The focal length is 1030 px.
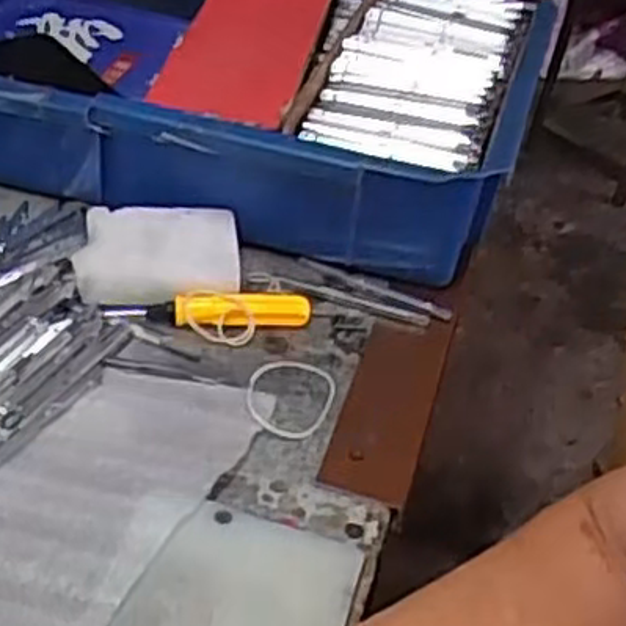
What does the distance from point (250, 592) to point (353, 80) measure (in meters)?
0.314

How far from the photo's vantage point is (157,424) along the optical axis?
1.493 feet

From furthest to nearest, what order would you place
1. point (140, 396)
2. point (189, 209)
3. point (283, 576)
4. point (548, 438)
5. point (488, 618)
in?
point (548, 438) → point (189, 209) → point (140, 396) → point (283, 576) → point (488, 618)

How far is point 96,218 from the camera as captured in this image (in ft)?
1.771

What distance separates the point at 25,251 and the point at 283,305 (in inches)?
5.50

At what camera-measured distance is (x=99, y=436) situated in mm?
446

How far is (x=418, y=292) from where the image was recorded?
546mm

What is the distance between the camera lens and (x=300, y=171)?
0.518 m

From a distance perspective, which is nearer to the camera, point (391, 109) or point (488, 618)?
point (488, 618)

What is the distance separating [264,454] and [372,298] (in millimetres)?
122

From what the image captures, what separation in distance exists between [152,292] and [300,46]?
0.695 feet

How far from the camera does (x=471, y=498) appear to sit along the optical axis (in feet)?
4.050

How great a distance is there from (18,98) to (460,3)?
0.986 feet

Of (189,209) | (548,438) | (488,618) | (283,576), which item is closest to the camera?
(488,618)

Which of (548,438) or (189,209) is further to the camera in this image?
(548,438)

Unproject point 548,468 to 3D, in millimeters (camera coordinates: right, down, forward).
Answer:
(283, 189, 1287)

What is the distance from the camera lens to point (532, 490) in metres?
1.263

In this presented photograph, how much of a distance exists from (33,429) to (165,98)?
265 millimetres

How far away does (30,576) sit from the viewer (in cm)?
38.2

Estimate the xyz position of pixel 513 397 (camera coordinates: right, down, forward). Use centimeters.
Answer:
(26.7, 11.4, 141.7)

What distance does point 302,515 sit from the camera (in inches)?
16.91

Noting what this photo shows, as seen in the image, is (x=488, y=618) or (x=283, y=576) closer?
(x=488, y=618)

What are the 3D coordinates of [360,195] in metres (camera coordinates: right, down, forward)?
(0.023, -0.059, 0.520)
